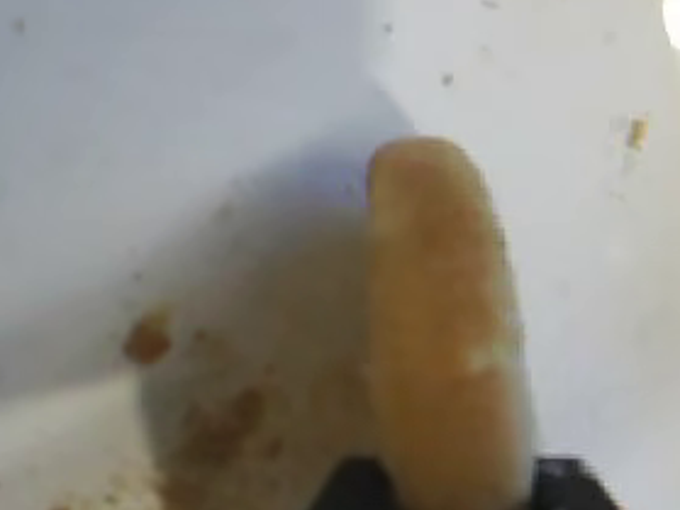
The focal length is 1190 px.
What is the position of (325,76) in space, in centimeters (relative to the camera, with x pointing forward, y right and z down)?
(16.5, -0.2, -2.4)

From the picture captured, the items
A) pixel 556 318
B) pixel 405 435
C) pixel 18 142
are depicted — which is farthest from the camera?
pixel 556 318

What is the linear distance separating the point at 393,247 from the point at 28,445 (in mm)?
61

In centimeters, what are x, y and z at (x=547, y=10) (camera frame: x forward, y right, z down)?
(18.2, 3.2, -3.8)

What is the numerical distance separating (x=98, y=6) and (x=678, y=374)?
12.5cm

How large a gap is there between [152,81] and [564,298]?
80mm

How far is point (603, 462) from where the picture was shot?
0.21m

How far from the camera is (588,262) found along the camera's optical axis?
0.20 metres

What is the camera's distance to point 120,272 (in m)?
0.15

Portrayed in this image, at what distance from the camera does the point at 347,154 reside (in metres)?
0.17

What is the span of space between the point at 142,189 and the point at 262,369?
3.2 centimetres

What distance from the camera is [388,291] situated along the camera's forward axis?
0.12 m

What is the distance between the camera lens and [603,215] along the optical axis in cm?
19.7

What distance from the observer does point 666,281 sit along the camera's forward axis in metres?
0.21

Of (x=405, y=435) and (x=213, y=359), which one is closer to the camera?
(x=405, y=435)

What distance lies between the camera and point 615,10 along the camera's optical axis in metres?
0.19

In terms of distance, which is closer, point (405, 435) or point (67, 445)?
point (405, 435)

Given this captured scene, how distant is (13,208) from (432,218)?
55mm

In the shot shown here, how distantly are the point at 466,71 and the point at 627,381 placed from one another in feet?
0.22

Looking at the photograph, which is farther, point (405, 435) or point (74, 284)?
point (74, 284)

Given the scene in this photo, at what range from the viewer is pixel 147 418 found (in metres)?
0.16

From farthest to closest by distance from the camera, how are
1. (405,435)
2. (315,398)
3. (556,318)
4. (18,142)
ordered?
1. (556,318)
2. (315,398)
3. (18,142)
4. (405,435)

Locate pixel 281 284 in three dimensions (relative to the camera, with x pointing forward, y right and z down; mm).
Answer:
(168, -8, 4)
